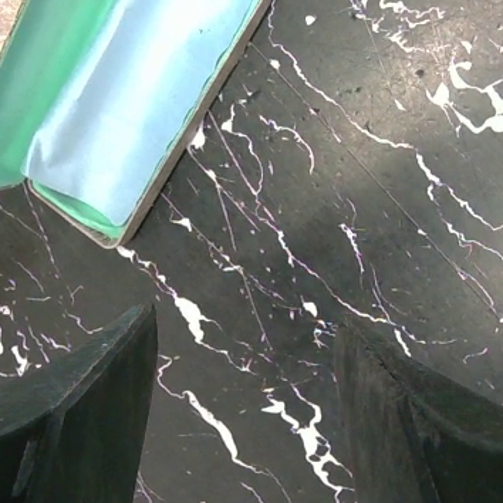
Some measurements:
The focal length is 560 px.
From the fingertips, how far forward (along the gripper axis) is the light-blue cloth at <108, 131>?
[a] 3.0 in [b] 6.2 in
b
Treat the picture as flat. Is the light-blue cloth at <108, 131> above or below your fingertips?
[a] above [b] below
a
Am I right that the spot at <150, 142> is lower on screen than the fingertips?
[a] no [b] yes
a
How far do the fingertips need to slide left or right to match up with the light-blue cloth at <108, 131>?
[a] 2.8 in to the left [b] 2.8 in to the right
a
